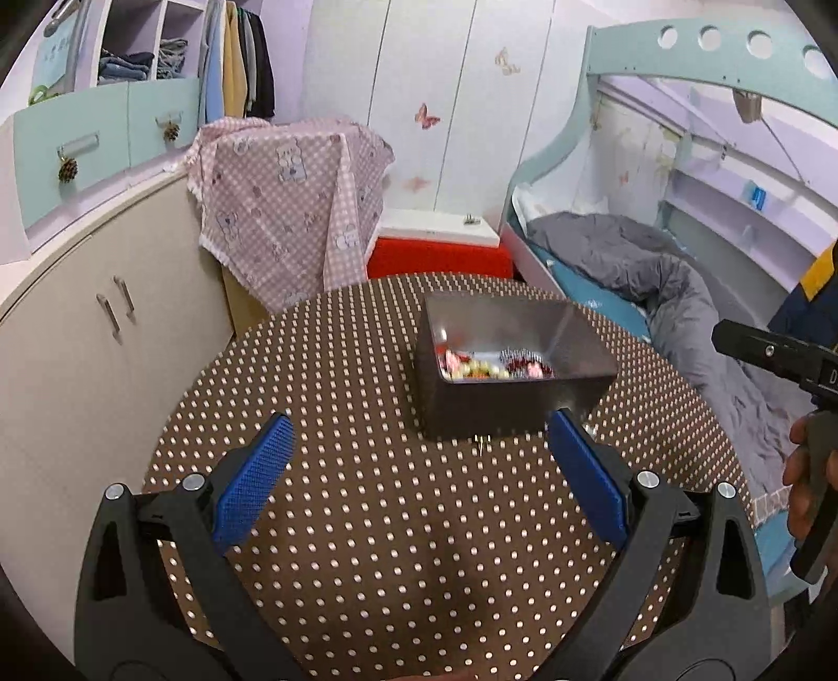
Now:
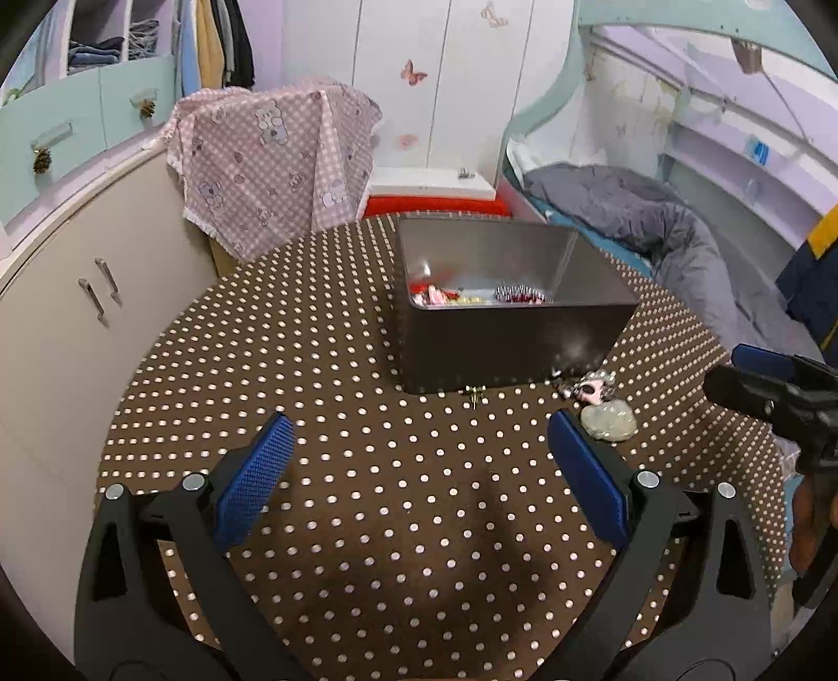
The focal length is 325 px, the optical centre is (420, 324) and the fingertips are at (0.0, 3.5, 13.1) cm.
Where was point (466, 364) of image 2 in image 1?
[477, 421]
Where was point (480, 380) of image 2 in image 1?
[486, 432]
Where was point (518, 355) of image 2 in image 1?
[518, 414]
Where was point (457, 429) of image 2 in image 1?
[466, 470]
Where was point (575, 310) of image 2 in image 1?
[566, 381]
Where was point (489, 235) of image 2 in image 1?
[499, 309]
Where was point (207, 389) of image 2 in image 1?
[238, 428]
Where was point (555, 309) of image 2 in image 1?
[550, 380]
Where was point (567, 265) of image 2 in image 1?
[562, 333]
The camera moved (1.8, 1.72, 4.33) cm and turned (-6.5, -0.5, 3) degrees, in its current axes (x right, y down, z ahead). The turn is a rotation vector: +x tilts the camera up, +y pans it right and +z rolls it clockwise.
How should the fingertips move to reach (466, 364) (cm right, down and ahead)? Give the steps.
Match in image 1: (477, 421)
Lens distortion: too large to triangulate
Depth by eye: about 17.4 cm
Right of the camera = (x - centre x) * depth / focal length = (466 - 420) * 17.4 / 325 = 2.5 cm
Down from the camera = (y - centre y) * depth / focal length = (364 - 324) * 17.4 / 325 = 2.1 cm
Offset = (right, down, depth) - fingertips = (2.5, 2.1, 17.4) - (0.0, 3.5, 13.1) = (2.5, -1.4, 4.3) cm
Between the fingers? no
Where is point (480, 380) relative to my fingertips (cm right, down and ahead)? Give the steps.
Match in image 1: (486, 432)
Lens distortion: too large to triangulate
Depth by eye: about 18.7 cm
Right of the camera = (x - centre x) * depth / focal length = (480 - 420) * 18.7 / 325 = 3.5 cm
Down from the camera = (y - centre y) * depth / focal length = (380 - 324) * 18.7 / 325 = 3.2 cm
Offset = (right, down, depth) - fingertips = (3.5, 3.2, 18.7) - (0.0, 3.5, 13.1) = (3.5, -0.3, 5.6) cm
Between the fingers? no
